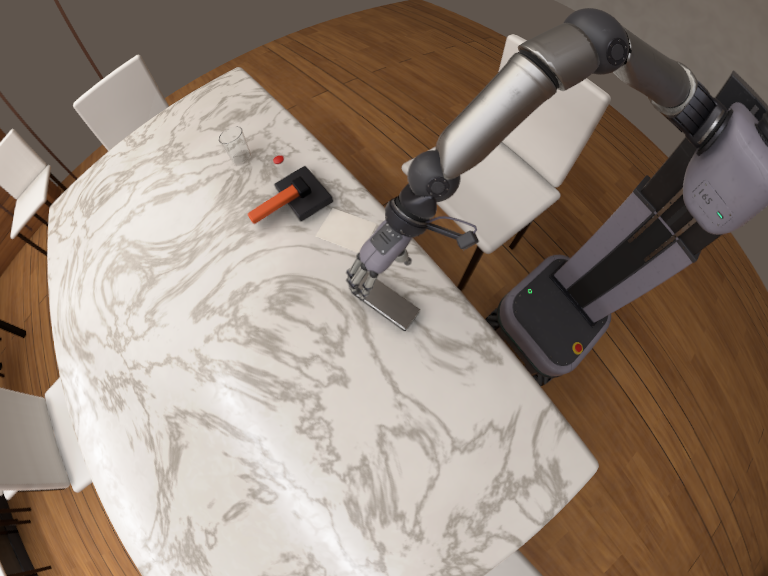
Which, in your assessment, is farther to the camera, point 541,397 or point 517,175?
point 517,175

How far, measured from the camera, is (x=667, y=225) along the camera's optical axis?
0.61 meters

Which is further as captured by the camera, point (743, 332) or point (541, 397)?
point (743, 332)

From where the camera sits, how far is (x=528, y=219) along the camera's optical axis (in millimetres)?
1037

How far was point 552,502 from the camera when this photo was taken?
1.532ft

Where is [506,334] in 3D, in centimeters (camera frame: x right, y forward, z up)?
(47.7, 120.3, -18.1)

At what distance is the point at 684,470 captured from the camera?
1026 millimetres

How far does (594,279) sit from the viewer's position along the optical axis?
98.2 cm

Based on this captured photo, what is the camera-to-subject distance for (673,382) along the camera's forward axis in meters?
1.22

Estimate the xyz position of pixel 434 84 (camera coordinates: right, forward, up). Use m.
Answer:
(0.367, 2.035, 1.478)

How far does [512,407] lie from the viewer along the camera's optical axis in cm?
54.3

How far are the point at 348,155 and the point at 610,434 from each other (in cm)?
200.8

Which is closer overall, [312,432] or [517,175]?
[312,432]

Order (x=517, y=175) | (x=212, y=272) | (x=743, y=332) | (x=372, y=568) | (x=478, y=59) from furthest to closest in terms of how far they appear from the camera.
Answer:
(x=478, y=59), (x=743, y=332), (x=517, y=175), (x=212, y=272), (x=372, y=568)

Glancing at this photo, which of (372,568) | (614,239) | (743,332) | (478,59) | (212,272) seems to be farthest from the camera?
(478,59)

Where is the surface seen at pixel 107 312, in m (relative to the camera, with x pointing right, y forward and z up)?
(-0.708, 0.624, -0.063)

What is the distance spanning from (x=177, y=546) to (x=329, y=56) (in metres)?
3.07

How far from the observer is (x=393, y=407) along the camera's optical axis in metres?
0.55

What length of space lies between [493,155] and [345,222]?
774 mm

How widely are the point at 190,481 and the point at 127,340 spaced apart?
35.8 centimetres

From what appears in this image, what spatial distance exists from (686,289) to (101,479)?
2753 mm

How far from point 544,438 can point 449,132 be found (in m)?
0.54

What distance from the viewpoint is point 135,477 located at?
18.93 inches
